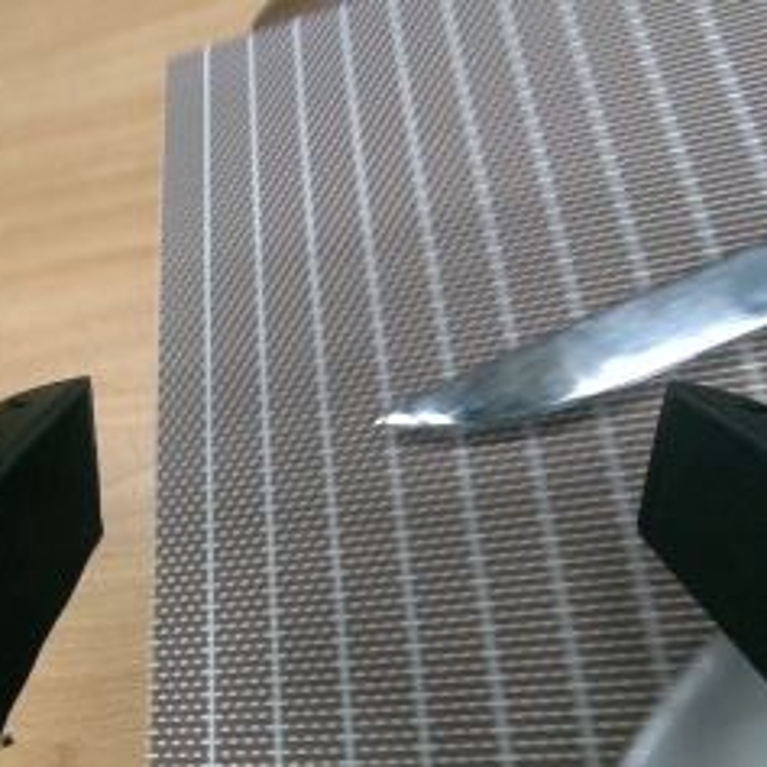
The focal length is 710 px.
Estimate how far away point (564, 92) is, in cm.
15.2
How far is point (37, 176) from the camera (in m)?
0.19
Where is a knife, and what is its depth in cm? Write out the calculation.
Location: (684, 318)
Edge pixels: (676, 284), (705, 352)
Size in pixels = √((705 - 676)² + (352 - 284)²) = 74 px
Physical size ≈ 1.4 cm
Depth = focal length · physical size / size in pixels = 710 · 1.4 / 74 = 13.4 cm
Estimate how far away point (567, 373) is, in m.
0.13
